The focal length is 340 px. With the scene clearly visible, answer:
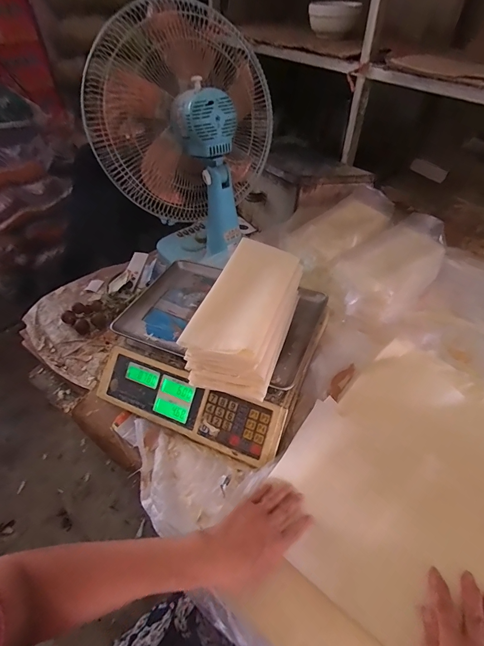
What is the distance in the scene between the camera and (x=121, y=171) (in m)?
0.748

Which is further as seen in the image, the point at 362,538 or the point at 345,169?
the point at 345,169

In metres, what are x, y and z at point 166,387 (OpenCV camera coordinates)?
(-0.126, 0.108, 0.567)

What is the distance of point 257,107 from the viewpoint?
80.8 cm

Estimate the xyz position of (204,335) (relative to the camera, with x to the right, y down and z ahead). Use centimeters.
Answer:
(-5.3, 1.7, 47.2)

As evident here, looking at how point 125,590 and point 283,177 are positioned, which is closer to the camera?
point 125,590

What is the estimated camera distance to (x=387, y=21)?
3.615 feet

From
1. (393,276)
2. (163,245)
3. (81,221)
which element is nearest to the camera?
(393,276)

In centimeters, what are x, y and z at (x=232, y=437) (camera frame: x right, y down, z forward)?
(-1.5, 17.5, 51.9)

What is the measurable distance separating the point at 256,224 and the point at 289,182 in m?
0.237

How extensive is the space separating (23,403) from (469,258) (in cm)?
142.7

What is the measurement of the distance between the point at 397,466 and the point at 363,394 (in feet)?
0.399

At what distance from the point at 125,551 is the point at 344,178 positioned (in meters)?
0.913

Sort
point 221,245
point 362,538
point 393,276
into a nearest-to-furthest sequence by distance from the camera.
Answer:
point 362,538, point 393,276, point 221,245

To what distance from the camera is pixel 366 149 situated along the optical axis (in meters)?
1.324

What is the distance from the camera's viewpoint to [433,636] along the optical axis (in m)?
0.359

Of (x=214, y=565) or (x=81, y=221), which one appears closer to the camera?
(x=214, y=565)

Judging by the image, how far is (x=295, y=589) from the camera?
41.7 centimetres

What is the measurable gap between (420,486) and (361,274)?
386 millimetres

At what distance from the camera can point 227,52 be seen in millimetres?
710

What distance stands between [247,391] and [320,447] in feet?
0.478

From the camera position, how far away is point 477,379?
59.4 cm

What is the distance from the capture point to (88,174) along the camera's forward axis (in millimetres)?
1117
